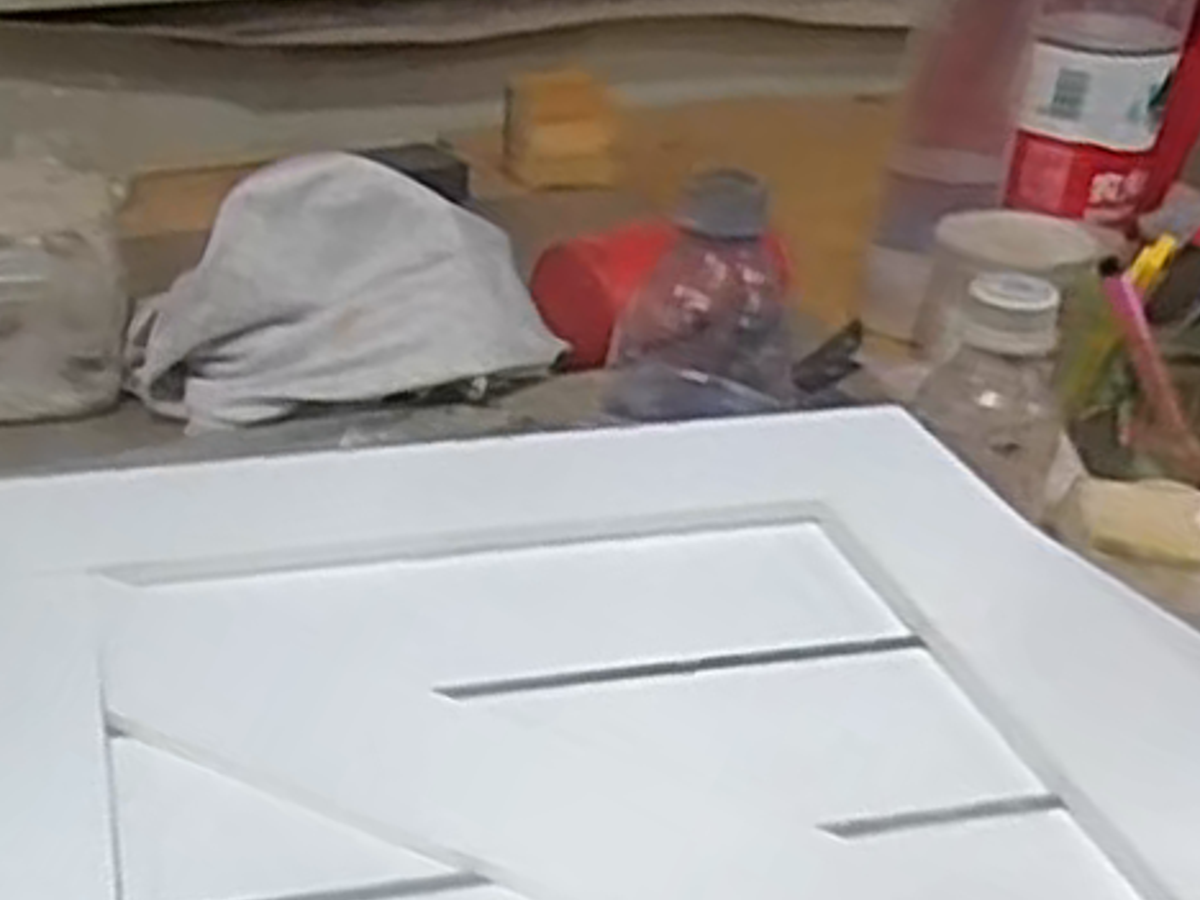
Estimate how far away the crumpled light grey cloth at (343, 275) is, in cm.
76.0
